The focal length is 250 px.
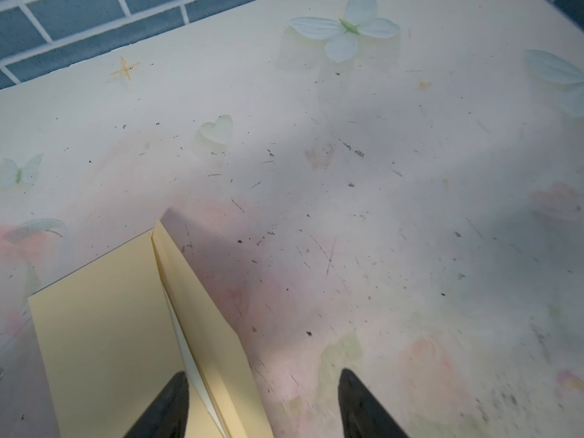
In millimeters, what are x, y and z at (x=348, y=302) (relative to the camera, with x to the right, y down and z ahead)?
(42, 60, 190)

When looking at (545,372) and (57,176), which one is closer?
(545,372)

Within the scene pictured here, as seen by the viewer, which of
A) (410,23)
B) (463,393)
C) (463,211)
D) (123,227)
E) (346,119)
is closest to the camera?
(463,393)

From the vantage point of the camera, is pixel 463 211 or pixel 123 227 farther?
pixel 463 211

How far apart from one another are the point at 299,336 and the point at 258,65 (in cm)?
26.0

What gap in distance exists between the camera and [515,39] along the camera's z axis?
12.03 inches

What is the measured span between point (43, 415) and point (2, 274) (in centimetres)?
11.7

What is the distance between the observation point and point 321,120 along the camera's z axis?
25.3 cm

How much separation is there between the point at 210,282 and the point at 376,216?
14.8 cm

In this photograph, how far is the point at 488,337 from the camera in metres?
0.190

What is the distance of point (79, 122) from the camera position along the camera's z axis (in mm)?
237

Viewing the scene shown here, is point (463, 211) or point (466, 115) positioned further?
point (466, 115)

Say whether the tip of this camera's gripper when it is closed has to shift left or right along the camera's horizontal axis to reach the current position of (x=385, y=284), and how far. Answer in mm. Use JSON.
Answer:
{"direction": "right", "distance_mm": 84}

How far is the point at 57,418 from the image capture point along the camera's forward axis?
0.470 ft

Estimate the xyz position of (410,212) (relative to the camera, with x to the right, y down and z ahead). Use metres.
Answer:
(0.098, -0.004, 0.223)

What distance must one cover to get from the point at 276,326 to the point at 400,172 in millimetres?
166

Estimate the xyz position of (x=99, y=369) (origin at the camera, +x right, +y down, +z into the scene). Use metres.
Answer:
(-0.143, 0.104, 0.157)

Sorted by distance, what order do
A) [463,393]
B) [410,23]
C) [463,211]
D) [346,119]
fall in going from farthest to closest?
1. [410,23]
2. [346,119]
3. [463,211]
4. [463,393]

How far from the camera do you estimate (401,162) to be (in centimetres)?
24.1

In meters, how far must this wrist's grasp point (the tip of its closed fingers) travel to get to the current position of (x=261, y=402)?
0.092

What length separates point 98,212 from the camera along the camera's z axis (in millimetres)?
203

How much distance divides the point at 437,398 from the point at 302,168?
0.623 ft

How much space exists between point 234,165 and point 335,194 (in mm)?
96

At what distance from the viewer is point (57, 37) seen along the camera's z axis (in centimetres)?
26.4

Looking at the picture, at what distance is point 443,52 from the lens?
294mm

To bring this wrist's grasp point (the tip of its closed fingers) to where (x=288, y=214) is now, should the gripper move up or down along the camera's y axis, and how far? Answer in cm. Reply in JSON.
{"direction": "up", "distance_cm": 6.1}

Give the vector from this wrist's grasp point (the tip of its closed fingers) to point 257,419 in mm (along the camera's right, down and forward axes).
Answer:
(-10, 67, 65)
